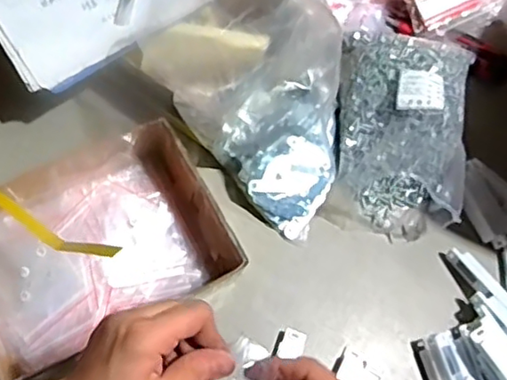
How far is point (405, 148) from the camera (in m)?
0.61
